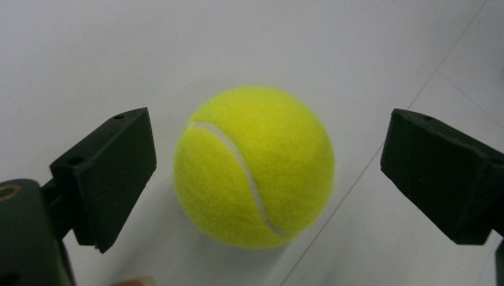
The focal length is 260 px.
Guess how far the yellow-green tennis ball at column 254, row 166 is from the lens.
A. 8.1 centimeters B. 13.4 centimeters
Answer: A. 8.1 centimeters
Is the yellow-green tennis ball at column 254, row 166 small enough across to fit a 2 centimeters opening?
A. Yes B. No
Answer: B. No
